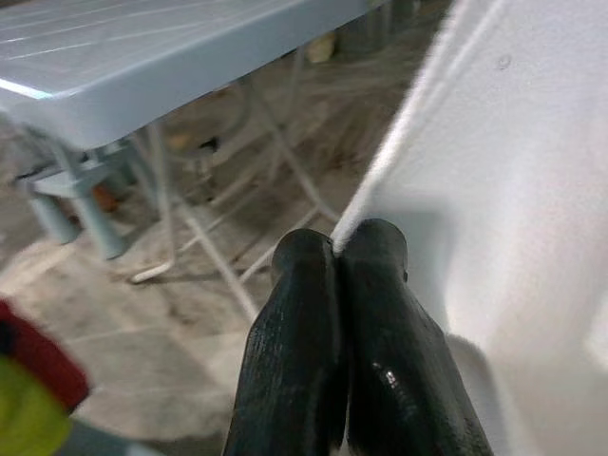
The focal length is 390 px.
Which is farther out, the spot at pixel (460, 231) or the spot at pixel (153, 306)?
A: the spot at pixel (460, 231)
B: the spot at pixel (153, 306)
B
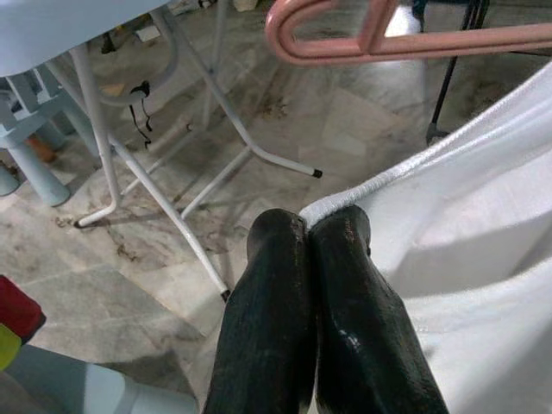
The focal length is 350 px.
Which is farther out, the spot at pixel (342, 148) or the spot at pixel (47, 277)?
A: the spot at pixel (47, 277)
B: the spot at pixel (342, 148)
B
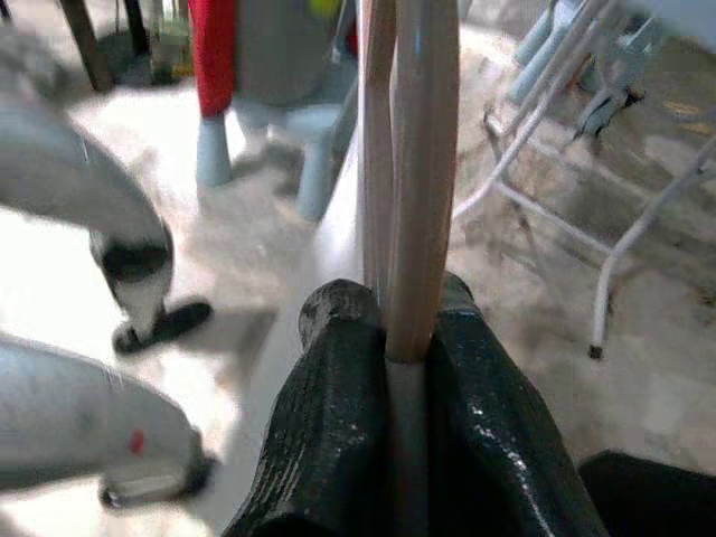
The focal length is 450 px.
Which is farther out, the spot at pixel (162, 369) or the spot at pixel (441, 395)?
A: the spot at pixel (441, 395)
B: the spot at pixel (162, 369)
B
